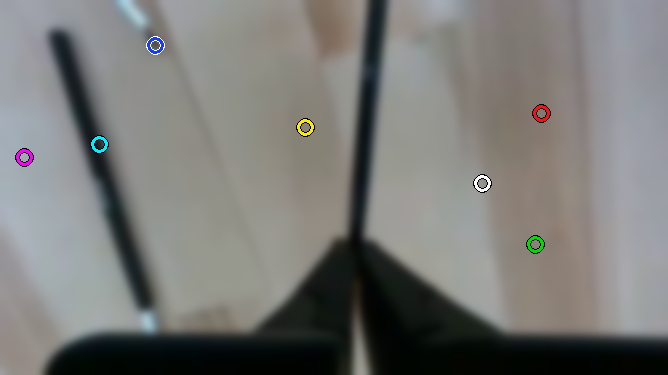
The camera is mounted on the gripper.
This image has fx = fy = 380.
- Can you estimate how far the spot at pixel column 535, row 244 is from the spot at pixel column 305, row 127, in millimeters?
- 95 mm
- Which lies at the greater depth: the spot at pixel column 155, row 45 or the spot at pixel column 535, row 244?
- the spot at pixel column 535, row 244
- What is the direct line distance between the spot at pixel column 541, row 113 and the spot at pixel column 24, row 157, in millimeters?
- 181 mm
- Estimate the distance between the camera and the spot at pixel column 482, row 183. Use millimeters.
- 137 mm
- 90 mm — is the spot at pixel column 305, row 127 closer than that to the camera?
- nope
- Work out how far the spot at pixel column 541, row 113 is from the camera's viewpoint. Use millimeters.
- 129 mm
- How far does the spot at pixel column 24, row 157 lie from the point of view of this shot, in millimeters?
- 134 mm
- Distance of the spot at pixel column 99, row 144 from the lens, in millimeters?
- 132 mm
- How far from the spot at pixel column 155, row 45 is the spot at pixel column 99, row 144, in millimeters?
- 41 mm
